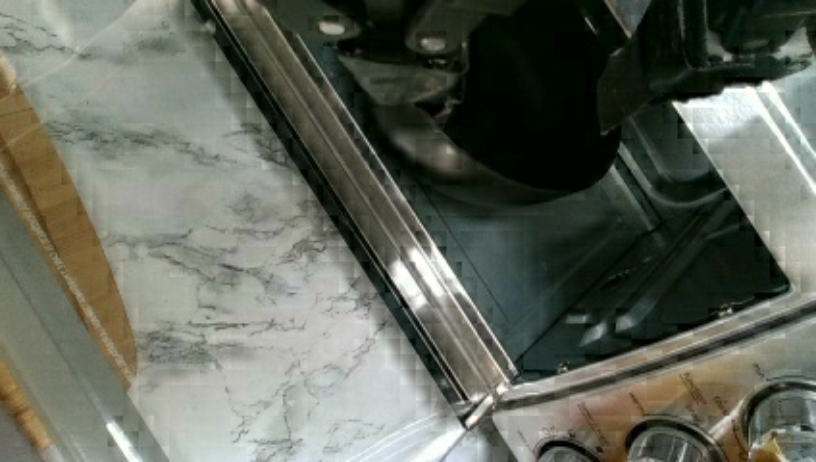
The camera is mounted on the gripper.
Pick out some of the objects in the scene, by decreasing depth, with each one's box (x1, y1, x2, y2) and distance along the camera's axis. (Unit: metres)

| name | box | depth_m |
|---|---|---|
| stainless steel stove | [196, 0, 816, 462] | 0.264 |
| wooden board | [0, 64, 137, 387] | 0.243 |

